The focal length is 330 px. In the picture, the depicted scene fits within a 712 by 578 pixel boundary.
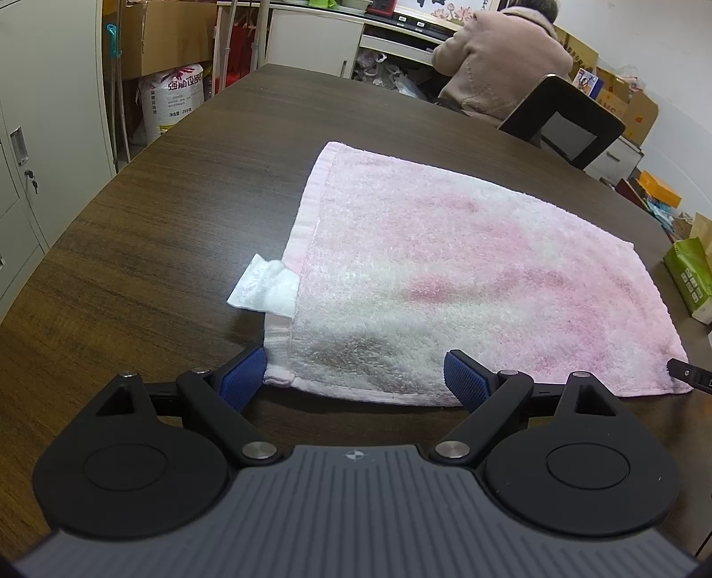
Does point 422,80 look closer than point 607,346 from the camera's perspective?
No

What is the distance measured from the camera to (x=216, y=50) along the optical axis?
3.820ft

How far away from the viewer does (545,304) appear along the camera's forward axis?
0.767ft

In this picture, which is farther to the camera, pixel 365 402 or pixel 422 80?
pixel 422 80

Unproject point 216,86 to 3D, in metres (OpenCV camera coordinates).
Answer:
(-0.650, -0.857, 1.246)

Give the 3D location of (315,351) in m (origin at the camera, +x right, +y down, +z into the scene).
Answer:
(-0.022, 0.039, 0.164)

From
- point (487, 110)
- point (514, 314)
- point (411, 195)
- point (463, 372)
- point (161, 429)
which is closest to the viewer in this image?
point (161, 429)

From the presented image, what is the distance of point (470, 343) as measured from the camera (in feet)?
0.63

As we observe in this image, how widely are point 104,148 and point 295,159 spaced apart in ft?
3.40

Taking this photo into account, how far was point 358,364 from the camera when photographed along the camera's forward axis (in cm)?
16.5

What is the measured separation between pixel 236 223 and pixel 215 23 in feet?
5.35

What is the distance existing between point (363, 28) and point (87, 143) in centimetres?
116.5

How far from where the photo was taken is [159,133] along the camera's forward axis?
1.22 meters

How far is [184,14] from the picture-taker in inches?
36.49

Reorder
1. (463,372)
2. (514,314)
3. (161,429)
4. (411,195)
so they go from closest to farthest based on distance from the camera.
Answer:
(161,429)
(463,372)
(514,314)
(411,195)

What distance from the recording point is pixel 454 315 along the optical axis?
7.97 inches

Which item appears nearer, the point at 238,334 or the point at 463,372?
the point at 463,372

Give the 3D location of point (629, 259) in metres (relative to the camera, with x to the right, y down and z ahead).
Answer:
(0.378, -0.020, 0.349)

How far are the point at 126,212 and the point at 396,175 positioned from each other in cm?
23.5

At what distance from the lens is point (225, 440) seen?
0.204ft

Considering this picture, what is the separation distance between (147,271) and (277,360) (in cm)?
9.8

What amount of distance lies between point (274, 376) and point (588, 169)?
1982 mm

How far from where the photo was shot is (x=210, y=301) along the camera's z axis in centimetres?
17.1
